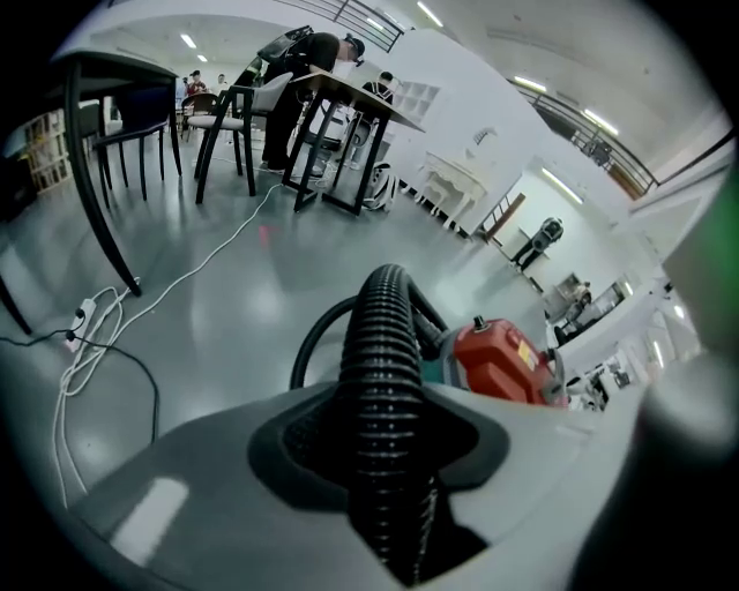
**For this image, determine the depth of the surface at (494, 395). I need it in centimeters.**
22.1 cm

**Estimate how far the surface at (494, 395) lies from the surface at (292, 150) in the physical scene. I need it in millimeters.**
1561 mm

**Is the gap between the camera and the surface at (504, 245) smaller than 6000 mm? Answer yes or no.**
Yes

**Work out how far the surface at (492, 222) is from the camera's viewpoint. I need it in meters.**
3.227 m

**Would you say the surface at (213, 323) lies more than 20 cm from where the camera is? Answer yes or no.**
Yes

